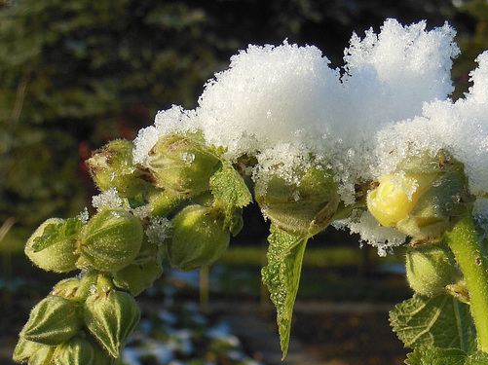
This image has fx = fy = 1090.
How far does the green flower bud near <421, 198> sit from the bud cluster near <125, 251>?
Close to 8.0cm.
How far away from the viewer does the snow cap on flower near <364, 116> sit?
Its depth is about 27.4cm.
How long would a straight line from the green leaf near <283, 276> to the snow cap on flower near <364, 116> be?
4.6cm or so.
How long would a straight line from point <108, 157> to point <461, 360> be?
Straight line: 10.8cm.
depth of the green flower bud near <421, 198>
Depth: 25.0cm.
